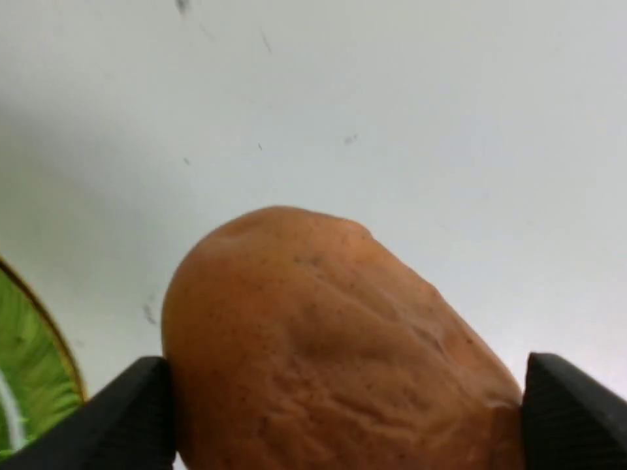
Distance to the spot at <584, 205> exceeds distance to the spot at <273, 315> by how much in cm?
15.4cm

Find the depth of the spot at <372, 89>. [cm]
24.1cm

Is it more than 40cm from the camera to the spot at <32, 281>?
nope

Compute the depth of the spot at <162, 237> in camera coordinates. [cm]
23.1cm

